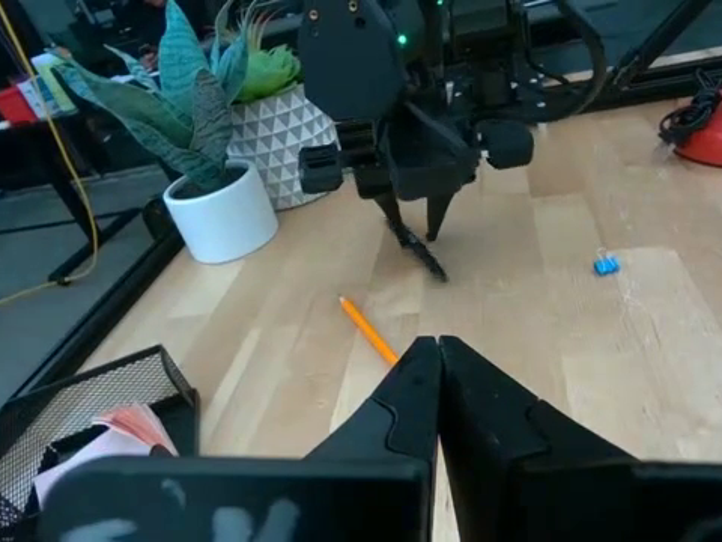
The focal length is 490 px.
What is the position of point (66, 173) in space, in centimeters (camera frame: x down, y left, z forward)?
(-52.6, 159.4, 270.1)

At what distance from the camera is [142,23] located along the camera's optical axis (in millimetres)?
3157

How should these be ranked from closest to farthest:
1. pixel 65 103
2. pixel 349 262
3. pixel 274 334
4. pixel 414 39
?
pixel 414 39 → pixel 274 334 → pixel 349 262 → pixel 65 103

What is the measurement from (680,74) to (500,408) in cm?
68.8

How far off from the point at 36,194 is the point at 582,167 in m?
4.54

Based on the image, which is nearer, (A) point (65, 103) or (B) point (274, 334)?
(B) point (274, 334)

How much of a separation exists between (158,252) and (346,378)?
0.31 meters

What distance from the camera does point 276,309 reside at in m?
0.42

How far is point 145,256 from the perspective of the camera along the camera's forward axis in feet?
1.74

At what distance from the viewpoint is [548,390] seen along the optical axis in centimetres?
28.1

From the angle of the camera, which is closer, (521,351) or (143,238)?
(521,351)

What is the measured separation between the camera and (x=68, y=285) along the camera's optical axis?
2556 mm

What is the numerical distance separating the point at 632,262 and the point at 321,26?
271 mm

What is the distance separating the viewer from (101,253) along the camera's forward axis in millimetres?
2786

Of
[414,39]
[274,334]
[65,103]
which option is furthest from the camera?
[65,103]

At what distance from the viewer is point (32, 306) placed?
2461mm

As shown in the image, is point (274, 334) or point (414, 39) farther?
point (274, 334)

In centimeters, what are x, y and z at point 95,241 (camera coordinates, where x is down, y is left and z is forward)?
(-16.9, 153.7, 287.9)

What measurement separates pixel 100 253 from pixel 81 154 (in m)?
1.36

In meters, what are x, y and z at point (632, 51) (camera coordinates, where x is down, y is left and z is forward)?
(-0.262, -0.325, 0.566)

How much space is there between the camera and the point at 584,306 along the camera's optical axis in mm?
329

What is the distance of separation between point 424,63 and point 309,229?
0.919 feet

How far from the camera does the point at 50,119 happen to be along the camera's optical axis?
2.09 meters
